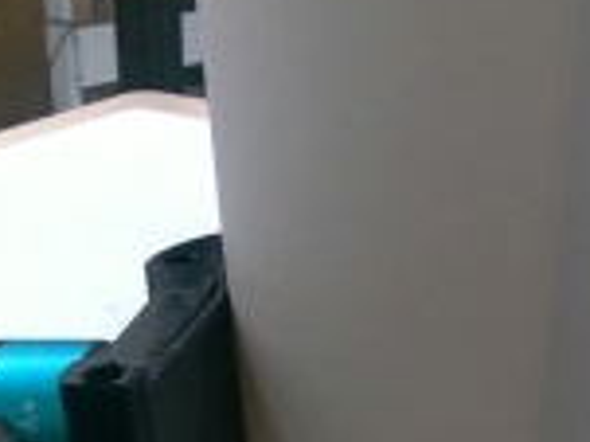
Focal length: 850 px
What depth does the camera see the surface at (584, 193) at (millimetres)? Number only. 60
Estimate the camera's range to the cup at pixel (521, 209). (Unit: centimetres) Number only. 6.1
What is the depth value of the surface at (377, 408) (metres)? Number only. 0.073
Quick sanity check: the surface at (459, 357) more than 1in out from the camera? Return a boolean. true
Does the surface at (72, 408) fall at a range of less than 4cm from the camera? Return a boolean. false
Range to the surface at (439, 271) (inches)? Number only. 2.6
